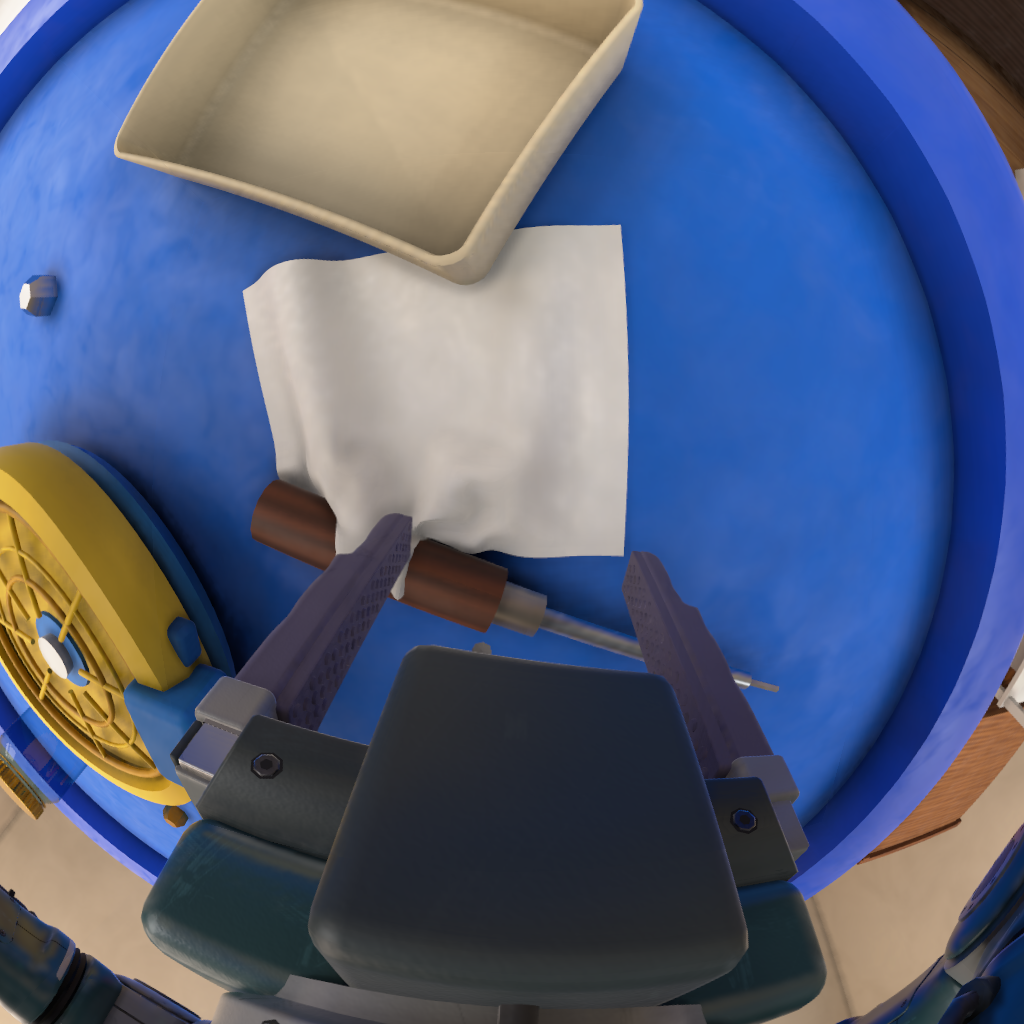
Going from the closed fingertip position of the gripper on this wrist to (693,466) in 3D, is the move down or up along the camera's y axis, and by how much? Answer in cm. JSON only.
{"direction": "up", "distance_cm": 3.5}

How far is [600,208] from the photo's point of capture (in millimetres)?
151

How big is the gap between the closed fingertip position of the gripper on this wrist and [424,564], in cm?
4.0

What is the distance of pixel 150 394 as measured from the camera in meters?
0.183

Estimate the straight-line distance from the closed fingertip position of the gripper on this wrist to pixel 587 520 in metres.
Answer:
0.043

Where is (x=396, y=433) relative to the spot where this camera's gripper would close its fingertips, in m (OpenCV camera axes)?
(-0.050, -0.048, 0.014)

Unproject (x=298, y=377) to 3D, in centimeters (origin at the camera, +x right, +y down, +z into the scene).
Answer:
(-8.2, -5.2, 15.8)

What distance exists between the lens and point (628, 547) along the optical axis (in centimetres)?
20.0

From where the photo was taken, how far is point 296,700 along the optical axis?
0.075 metres

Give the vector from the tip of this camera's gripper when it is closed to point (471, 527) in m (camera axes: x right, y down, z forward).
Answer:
(-0.020, -0.009, 0.021)

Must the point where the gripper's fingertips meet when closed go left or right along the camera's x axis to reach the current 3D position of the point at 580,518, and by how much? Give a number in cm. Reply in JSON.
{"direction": "right", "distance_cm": 2.7}

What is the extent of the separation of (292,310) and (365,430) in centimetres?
5.7

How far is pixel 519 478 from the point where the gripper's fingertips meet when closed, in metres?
0.029

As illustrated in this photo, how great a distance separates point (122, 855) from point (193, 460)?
75.2cm

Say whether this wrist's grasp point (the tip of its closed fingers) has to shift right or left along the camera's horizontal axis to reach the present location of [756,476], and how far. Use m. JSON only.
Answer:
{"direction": "right", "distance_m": 0.107}

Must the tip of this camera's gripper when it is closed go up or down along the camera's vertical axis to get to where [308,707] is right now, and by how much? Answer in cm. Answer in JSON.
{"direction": "down", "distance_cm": 2.3}

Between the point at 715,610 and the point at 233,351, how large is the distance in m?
0.263

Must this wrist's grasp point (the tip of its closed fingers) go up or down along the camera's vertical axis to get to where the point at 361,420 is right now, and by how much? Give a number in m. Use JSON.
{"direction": "up", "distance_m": 0.052}

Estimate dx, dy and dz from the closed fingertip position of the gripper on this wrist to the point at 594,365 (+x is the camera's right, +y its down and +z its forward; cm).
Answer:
(3.0, -7.3, 0.5)

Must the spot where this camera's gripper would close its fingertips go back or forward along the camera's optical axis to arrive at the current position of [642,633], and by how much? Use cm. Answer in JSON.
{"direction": "back", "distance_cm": 3.2}
